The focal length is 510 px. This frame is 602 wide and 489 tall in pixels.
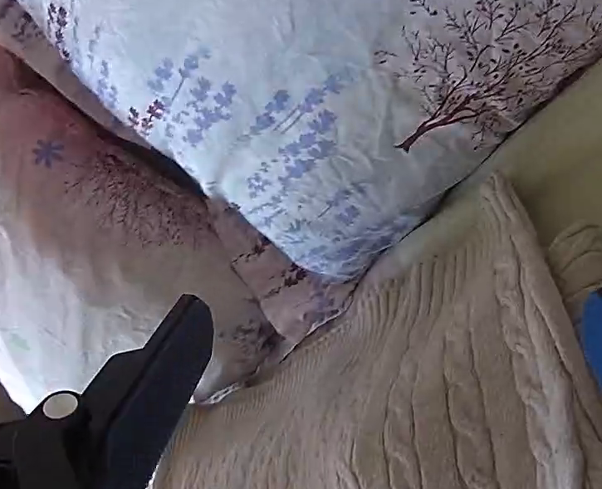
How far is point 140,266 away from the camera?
1.179ft

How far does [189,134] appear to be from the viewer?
0.277 m

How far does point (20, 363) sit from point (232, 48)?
39.6 cm

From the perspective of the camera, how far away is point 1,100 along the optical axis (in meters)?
0.343

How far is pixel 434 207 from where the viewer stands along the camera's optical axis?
277mm

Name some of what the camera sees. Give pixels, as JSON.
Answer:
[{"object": "sweater", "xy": [398, 482]}]

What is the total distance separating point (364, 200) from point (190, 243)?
150mm

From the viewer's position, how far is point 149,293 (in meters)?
0.367

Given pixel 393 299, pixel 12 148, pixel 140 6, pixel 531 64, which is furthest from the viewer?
pixel 12 148

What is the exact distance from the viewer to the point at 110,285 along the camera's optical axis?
36.3 centimetres

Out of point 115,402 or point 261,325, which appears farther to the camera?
point 261,325

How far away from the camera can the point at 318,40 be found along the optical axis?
0.667 feet

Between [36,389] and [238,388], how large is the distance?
226 mm

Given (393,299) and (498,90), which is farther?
(393,299)

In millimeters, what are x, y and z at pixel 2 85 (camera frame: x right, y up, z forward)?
(-245, 114, 347)

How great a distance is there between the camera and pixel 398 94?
218 mm

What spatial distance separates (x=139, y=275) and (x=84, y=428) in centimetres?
29.3

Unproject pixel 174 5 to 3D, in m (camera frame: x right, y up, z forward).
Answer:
(-0.063, 0.108, 0.217)
